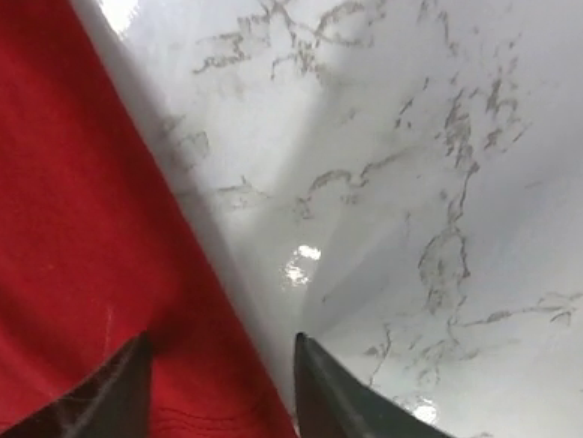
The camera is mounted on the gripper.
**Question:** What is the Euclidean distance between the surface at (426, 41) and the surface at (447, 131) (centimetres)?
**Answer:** 1.8 cm.

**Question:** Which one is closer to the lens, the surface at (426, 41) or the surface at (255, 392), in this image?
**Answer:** The surface at (426, 41).

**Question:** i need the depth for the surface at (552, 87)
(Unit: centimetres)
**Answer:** 11.7 cm.

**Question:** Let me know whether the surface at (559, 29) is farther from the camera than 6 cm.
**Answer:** Yes.

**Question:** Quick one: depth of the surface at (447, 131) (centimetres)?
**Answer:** 12.3 cm.

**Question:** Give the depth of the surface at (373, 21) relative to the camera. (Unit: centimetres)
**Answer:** 11.5 cm.

